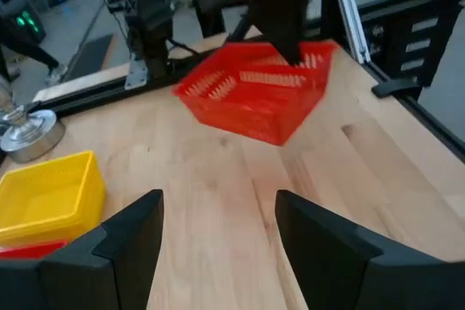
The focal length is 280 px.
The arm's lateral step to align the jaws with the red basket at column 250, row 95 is 6.0 cm to the right.
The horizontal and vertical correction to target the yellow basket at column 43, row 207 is 24.4 cm to the left and 16.3 cm down.
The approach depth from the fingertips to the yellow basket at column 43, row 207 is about 27.8 cm.
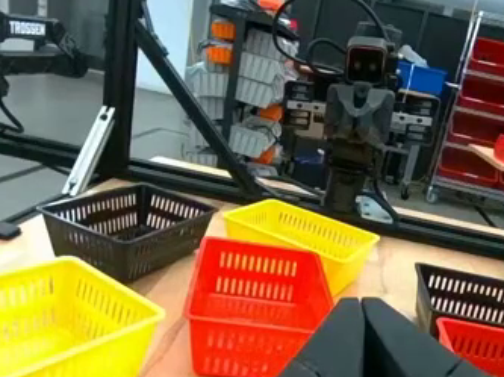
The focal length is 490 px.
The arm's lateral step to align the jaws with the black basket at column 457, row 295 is 14.6 cm to the right.
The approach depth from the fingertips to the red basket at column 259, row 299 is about 33.2 cm.
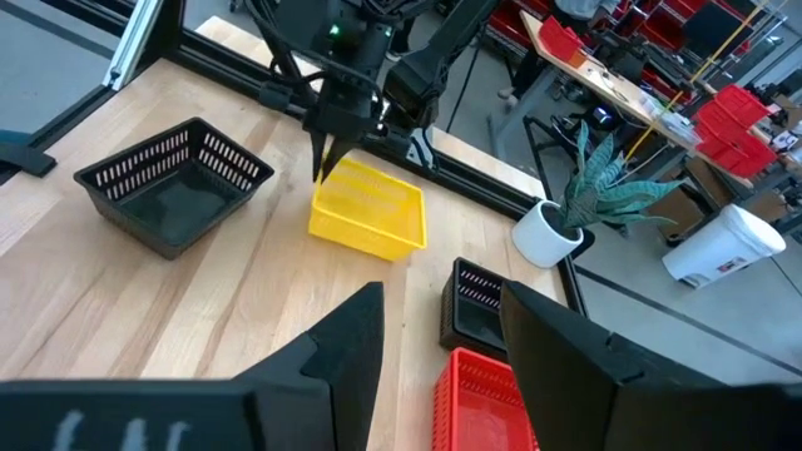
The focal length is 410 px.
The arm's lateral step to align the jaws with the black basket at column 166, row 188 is 27.1 cm to the left.
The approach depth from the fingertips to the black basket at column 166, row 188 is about 33.6 cm.
